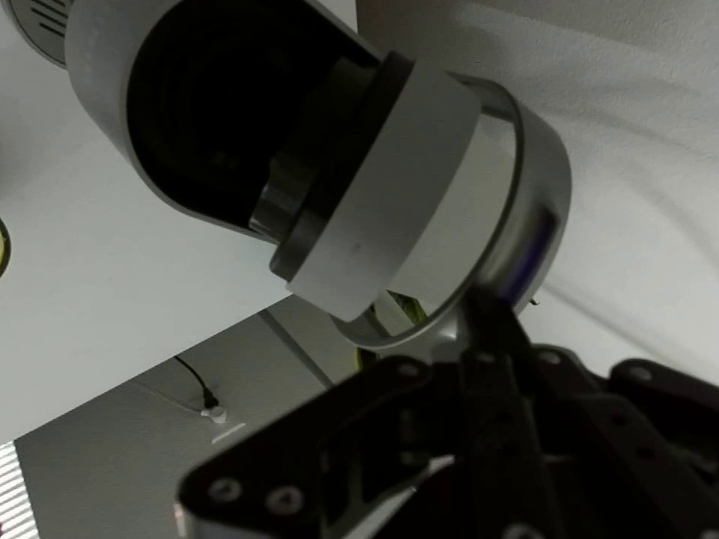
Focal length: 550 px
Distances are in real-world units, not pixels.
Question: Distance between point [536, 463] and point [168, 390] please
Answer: 115.4 cm

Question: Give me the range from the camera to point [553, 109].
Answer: 68.6 cm

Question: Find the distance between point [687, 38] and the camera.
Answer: 52.5 cm

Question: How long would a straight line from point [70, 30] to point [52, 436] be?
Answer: 103.3 cm

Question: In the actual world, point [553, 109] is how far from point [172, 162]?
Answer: 57.1 cm

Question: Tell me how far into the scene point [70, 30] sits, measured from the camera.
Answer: 27.0 cm

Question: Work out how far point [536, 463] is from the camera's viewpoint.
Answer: 8.3 cm

